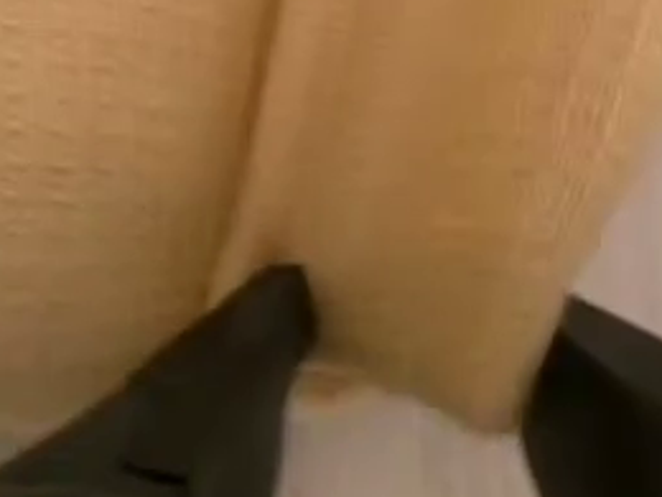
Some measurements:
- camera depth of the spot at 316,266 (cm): 10.6
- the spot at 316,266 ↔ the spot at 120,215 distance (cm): 2.5
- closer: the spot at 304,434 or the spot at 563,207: spot at 563,207
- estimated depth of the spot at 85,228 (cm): 10.1
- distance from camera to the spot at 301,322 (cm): 10.4
